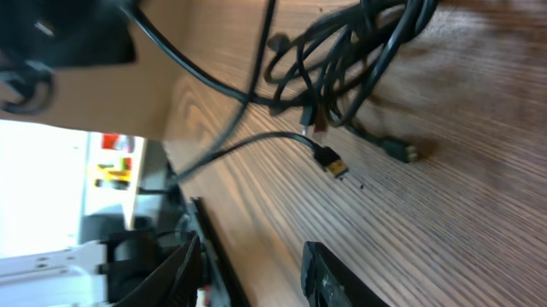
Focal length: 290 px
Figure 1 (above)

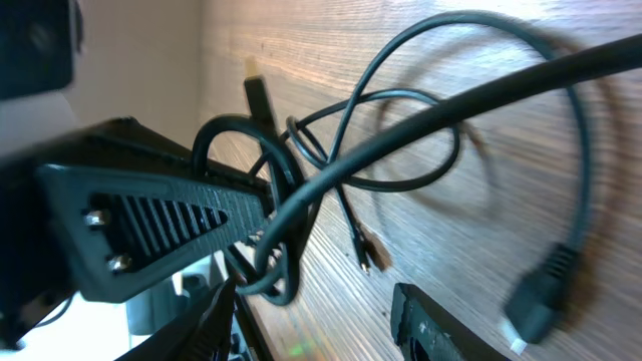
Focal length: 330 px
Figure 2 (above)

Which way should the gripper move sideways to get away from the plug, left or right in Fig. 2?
left
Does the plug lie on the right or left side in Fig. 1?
right
